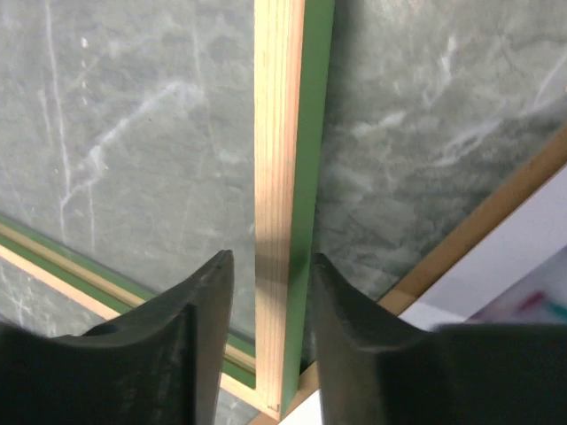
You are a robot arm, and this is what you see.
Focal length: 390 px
Prompt: What is the depth value of the green strip at (314, 64)? No need to be exact. Answer in a sentence.
Response: The distance from the camera to the green strip at (314, 64) comes out to 11 centimeters.

Prompt: Relative to the hand, does the green strip at (314, 64) fall on the left or right? Answer in a sentence.
Response: The lateral correction needed for the green strip at (314, 64) is to the right.

